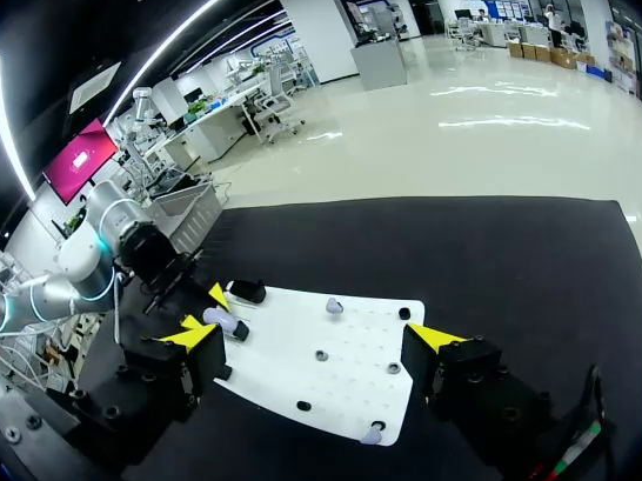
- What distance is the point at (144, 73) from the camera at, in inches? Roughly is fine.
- 137 inches
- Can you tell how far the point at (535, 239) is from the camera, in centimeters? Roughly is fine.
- 24 centimeters
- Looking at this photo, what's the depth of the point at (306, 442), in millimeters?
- 194 millimeters
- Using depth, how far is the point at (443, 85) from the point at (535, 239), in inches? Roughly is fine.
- 142 inches
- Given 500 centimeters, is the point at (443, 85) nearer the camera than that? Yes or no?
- yes
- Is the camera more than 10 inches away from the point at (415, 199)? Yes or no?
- yes
